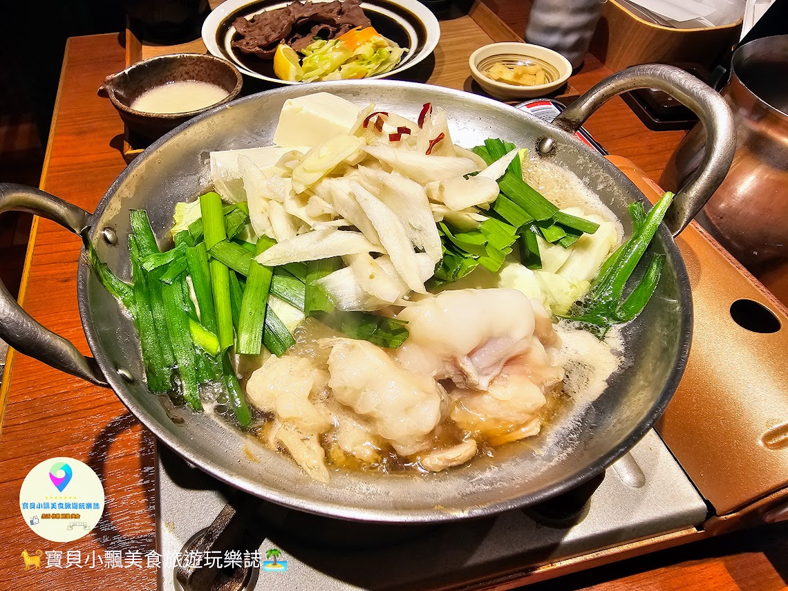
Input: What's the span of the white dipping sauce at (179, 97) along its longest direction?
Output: 8.0 cm.
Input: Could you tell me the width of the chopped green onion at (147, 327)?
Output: 0.9 cm.
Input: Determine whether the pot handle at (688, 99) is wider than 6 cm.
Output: Yes.
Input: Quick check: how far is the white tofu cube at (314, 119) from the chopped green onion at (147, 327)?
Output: 14.2 cm.
